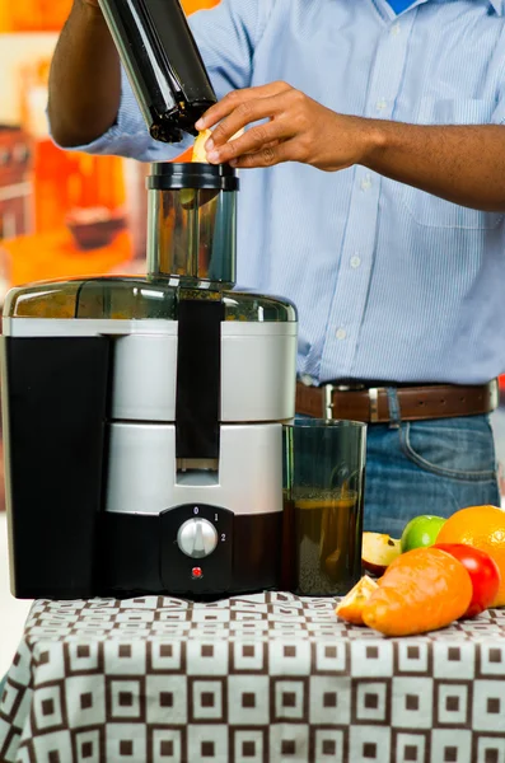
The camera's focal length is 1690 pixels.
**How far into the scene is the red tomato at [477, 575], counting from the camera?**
Maybe 146.1cm.

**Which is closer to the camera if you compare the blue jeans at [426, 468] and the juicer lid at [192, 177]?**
the juicer lid

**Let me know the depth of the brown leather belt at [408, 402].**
It's 212.5cm away.

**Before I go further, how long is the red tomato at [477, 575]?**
5.9cm end to end.

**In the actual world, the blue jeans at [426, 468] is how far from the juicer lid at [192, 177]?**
That's roughly 71.3cm.

